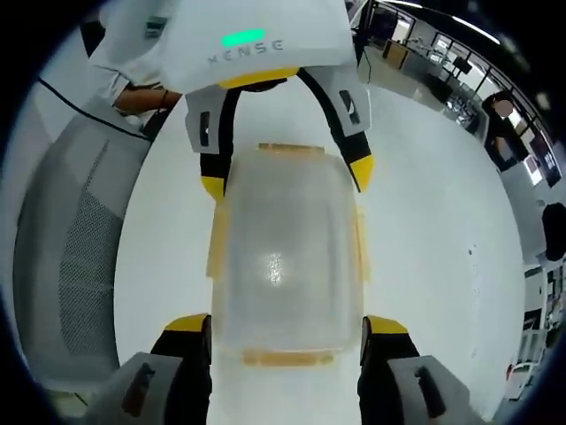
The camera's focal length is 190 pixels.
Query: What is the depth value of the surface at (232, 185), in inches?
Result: It's about 6.3in away.
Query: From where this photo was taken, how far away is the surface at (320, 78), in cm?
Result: Estimated at 8.0cm.
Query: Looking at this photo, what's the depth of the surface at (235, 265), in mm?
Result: Close to 142mm.
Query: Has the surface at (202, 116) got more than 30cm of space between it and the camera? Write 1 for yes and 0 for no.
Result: 0
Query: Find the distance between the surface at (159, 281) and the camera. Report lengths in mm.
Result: About 179mm from the camera.
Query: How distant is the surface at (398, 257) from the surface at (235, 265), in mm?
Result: Around 194mm, point to point.
